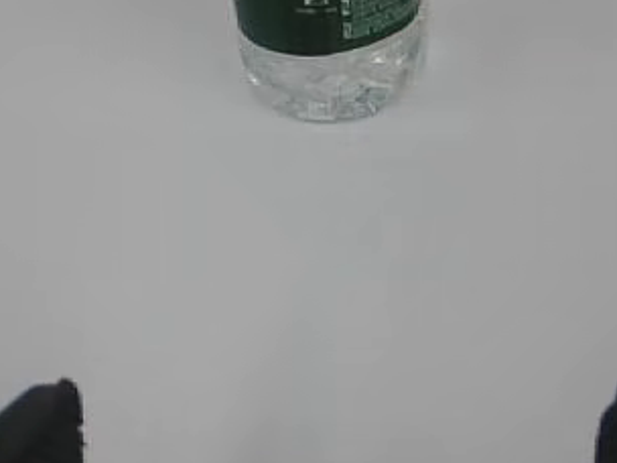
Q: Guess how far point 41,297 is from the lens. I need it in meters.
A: Somewhere near 0.272 metres.
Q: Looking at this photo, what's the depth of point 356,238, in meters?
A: 0.278 metres or so.
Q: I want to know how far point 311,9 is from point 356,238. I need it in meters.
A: About 0.068 metres apart.
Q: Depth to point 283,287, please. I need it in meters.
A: It's roughly 0.267 metres from the lens.
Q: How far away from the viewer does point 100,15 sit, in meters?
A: I'd estimate 0.376 metres.
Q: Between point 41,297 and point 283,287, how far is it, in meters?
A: It's about 0.065 metres.
